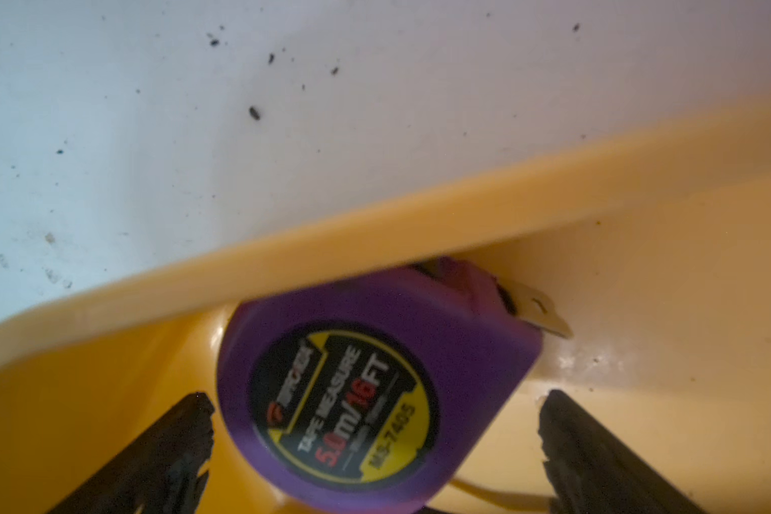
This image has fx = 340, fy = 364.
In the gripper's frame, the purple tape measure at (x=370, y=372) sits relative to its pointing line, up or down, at 24 mm up.
